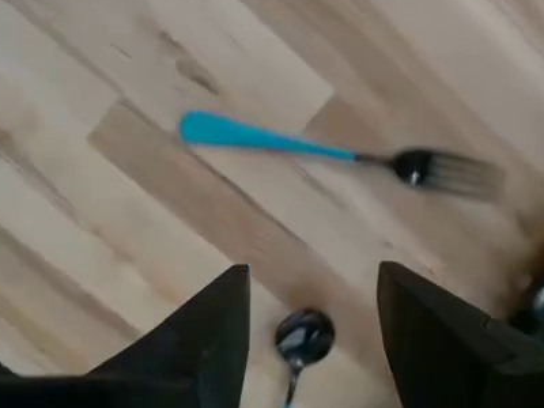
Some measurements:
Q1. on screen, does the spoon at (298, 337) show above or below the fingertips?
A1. In the photo, the spoon at (298, 337) is below the fingertips.

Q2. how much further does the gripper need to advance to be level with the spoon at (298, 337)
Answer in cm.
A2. 16.7 centimeters or so.

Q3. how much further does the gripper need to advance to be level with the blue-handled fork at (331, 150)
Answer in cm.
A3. 18.7 centimeters or so.

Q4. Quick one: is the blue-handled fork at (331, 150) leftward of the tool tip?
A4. no

